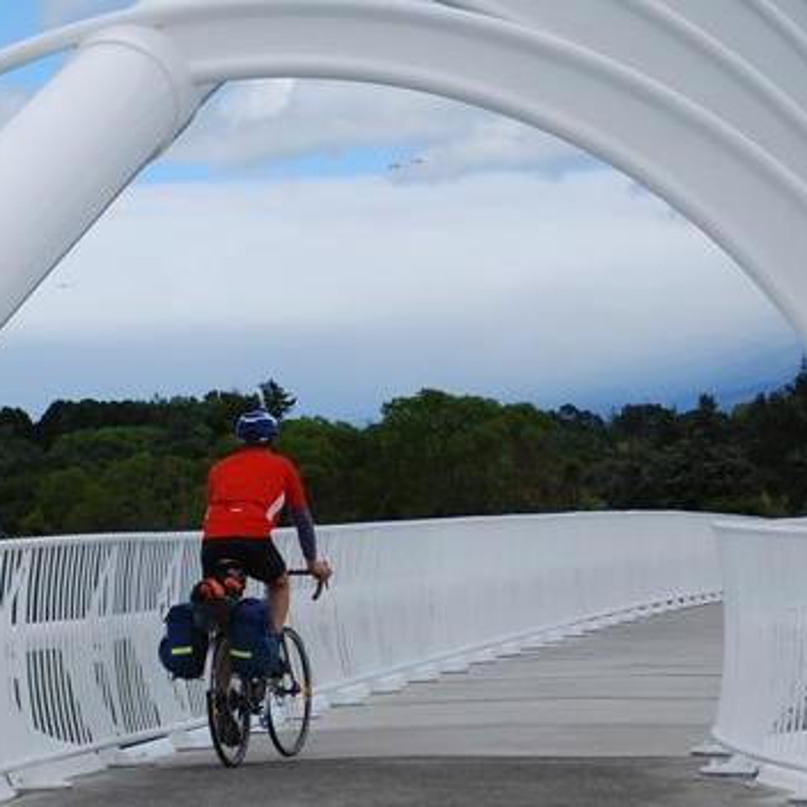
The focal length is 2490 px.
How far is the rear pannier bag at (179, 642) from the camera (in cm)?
1274.2
